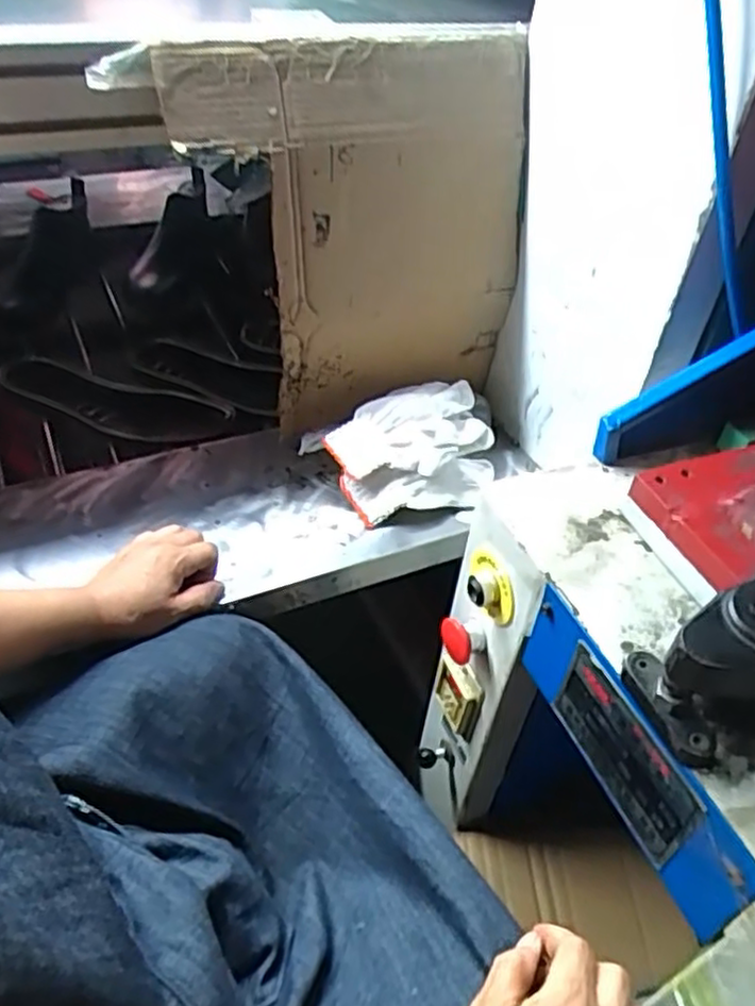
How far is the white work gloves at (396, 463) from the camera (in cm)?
80.5
